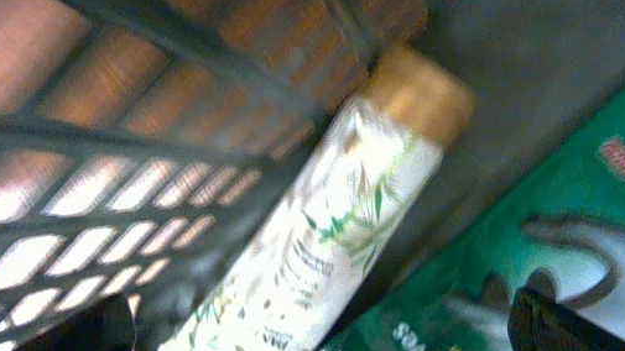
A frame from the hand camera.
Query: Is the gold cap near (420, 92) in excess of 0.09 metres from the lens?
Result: yes
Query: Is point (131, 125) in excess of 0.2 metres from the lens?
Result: no
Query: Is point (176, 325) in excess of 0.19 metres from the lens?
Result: yes
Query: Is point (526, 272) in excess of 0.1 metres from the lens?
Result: yes
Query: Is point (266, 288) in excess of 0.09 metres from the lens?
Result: yes
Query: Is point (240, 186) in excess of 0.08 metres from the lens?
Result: yes
